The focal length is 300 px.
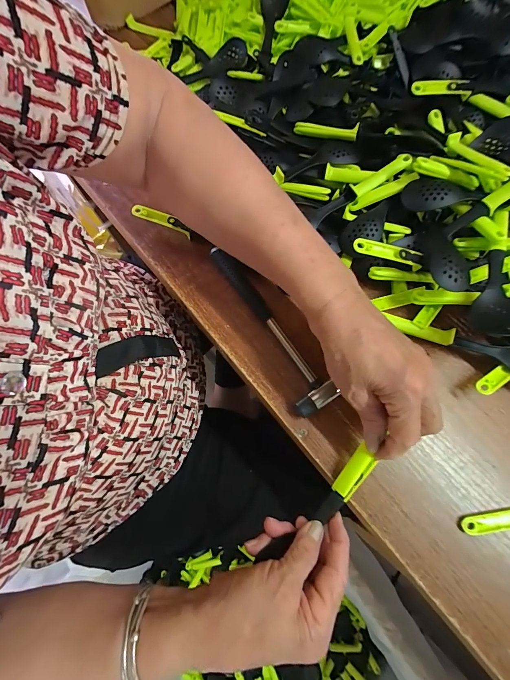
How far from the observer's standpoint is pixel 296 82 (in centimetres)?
37.5

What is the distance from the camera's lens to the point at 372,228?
33.1 cm

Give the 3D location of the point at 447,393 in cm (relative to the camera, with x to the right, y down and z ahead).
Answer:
(19.6, 5.5, 30.4)

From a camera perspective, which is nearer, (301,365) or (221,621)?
(221,621)

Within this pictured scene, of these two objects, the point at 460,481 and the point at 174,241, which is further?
the point at 174,241

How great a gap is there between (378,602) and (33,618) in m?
0.479

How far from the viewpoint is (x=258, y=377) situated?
0.308 m

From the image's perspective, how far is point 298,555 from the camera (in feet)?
0.781

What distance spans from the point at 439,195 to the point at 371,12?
0.300 metres

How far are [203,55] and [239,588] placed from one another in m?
0.606

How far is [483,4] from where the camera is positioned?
1.262 ft

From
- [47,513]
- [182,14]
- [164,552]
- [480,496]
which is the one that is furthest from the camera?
[182,14]

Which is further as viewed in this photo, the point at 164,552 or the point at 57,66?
the point at 164,552

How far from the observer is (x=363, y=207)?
0.346 metres

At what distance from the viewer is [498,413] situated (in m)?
0.300

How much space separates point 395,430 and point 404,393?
0.035m

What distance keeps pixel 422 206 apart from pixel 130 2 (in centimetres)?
54.9

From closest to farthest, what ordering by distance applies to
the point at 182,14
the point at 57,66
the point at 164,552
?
1. the point at 57,66
2. the point at 164,552
3. the point at 182,14

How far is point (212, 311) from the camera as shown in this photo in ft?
1.076

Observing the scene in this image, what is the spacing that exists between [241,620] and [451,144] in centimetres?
47.7

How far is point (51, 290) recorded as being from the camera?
0.195 metres

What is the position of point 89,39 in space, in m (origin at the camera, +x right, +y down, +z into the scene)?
(-0.101, -0.184, 0.183)

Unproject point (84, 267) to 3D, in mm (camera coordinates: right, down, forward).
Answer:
(-131, -56, 229)
